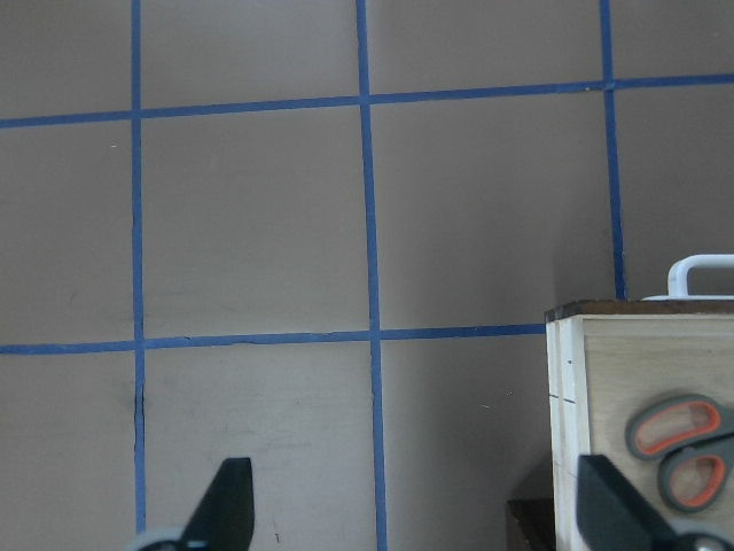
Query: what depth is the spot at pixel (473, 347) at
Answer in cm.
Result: 52.3
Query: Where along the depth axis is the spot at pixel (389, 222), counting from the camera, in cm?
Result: 53.6
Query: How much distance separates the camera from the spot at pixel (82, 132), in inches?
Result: 22.1
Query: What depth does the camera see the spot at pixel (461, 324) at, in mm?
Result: 525
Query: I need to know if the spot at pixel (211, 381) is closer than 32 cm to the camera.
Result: No.
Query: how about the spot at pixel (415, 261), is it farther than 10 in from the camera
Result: Yes.
